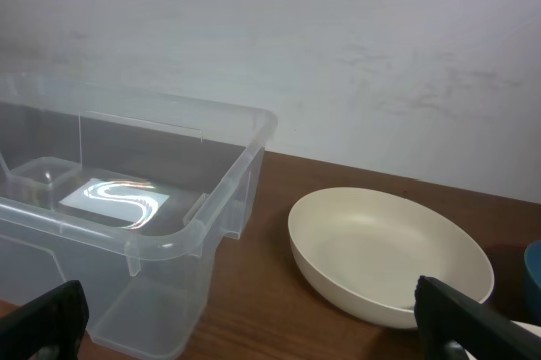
Q1. From the wrist camera, does the container at <177, 123> show up left or right of the gripper? Answer in a sentence.
A1. Measured against the claw, the container at <177, 123> lies left.

Q2. If the end effector travels 60 cm straight along where it's pointed, does it stop short of the container at <177, 123>?
A2. no

